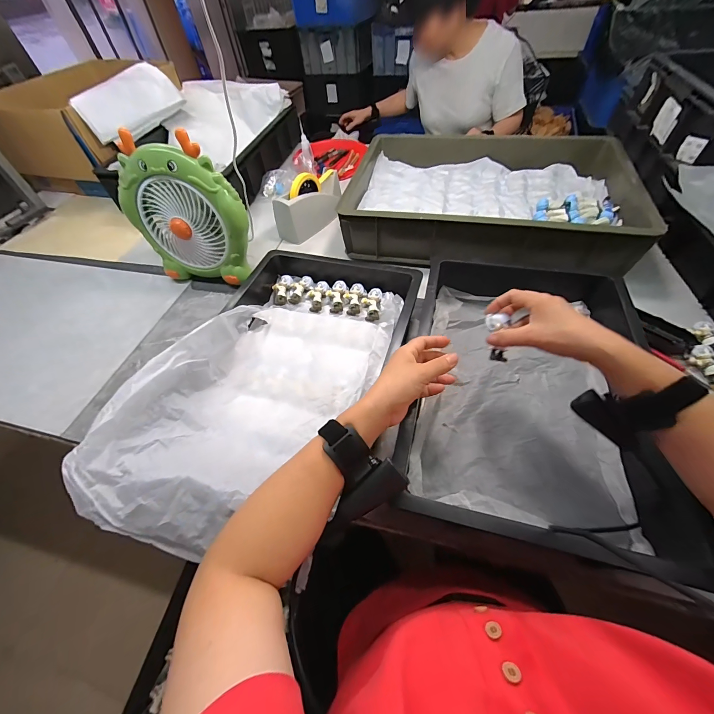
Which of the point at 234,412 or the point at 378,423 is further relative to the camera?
the point at 234,412

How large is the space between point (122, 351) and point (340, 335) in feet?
1.335

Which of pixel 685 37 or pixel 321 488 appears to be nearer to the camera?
pixel 321 488

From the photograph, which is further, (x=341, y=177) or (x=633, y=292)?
(x=341, y=177)

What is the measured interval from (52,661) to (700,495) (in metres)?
1.849

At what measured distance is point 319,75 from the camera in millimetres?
1721

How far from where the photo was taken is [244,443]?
409 mm

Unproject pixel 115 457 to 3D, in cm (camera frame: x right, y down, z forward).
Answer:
(-27.5, 11.4, 35.1)

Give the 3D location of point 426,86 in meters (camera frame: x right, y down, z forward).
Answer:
(0.224, -0.869, 0.994)

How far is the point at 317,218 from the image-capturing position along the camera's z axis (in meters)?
0.756

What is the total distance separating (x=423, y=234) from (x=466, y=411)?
36.1 centimetres

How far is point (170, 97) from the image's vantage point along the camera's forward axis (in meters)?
0.912

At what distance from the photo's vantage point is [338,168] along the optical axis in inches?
37.02

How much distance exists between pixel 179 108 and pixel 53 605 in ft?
5.747

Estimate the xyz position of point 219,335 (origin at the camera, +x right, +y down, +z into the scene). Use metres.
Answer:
(-0.206, -0.033, 0.465)

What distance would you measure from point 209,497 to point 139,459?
0.321 ft

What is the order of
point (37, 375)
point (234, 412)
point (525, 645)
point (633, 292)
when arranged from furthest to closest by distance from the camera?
point (633, 292)
point (37, 375)
point (234, 412)
point (525, 645)

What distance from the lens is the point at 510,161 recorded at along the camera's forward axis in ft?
2.454

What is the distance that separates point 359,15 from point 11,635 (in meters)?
2.843

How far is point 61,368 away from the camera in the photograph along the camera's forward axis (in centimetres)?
54.0

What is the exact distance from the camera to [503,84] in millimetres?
906

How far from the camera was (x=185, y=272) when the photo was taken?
66.3 cm

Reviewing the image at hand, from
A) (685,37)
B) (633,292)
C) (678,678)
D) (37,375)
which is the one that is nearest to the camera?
(678,678)
